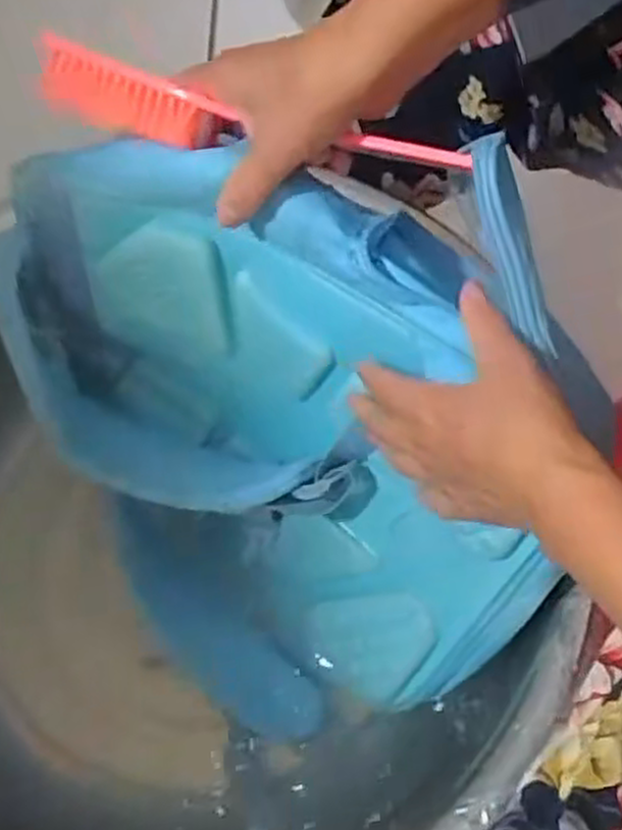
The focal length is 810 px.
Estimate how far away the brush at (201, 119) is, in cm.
41.2
